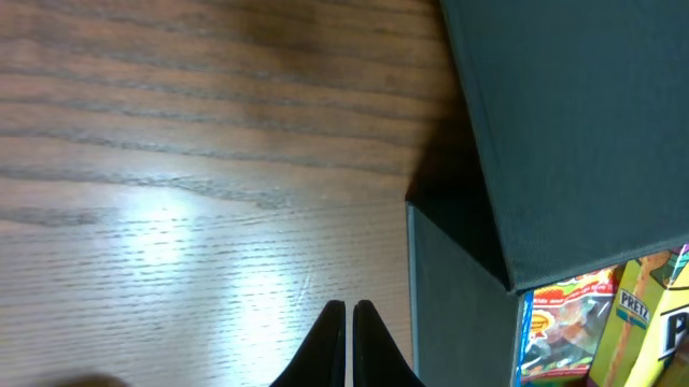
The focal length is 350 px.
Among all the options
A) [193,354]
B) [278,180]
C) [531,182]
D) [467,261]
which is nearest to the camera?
[531,182]

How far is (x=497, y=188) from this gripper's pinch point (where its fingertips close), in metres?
0.056

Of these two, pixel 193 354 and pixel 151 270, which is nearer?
pixel 151 270

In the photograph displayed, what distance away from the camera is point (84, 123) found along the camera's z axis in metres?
0.130

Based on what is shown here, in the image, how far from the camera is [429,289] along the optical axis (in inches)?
6.73

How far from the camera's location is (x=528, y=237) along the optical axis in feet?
0.325

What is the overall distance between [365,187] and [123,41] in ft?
0.370

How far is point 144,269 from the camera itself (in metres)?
0.157

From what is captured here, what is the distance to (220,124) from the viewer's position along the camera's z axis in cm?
14.2

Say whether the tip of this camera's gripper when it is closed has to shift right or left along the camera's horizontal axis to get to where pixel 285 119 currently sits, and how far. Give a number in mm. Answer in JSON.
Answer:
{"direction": "left", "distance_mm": 25}

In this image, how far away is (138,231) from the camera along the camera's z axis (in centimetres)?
15.0

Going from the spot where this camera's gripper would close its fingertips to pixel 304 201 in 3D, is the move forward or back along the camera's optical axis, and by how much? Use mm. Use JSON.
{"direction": "forward", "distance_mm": 69}

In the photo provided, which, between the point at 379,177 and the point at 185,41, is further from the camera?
the point at 379,177

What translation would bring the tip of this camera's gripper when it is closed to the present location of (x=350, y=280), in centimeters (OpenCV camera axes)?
(0.3, 1.2, 9.3)

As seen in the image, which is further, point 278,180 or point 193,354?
point 193,354

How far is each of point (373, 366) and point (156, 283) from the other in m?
0.137

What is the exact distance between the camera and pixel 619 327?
201 mm

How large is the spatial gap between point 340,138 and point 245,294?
0.298ft

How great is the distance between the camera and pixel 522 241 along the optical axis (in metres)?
0.099

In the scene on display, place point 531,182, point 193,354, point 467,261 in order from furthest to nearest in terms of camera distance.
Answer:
point 193,354 > point 467,261 > point 531,182

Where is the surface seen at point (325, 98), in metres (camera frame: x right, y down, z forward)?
(-0.009, -0.041, 0.150)

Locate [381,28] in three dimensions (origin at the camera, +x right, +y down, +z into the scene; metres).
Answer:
(0.014, -0.069, 0.145)

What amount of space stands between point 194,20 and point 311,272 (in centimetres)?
12.3

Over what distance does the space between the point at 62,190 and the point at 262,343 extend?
4.63 inches

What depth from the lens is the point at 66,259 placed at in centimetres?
14.6

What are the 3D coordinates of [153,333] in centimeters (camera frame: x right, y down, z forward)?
(-9.5, 6.9, 17.0)
